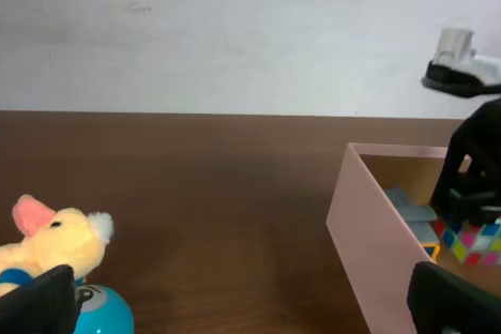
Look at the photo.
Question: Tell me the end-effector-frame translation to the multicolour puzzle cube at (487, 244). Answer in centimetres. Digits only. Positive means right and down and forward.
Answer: +24.2, +15.7, +20.3

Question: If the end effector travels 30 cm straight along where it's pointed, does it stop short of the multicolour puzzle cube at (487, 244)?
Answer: no

